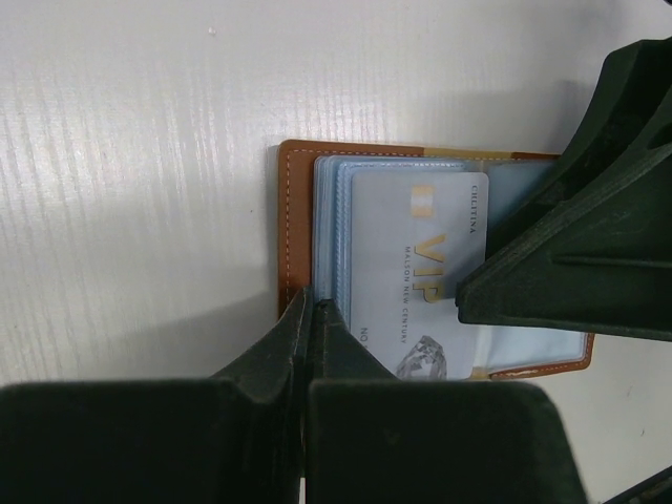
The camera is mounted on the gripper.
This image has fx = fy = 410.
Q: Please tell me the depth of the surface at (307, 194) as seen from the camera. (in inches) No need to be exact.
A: 6in
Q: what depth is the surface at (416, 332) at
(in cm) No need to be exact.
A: 16cm
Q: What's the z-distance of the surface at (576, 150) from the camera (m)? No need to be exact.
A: 0.16m
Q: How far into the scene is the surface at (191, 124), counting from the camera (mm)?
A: 134mm
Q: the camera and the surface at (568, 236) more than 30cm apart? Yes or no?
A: No
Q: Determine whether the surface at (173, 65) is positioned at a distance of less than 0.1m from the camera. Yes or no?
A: No
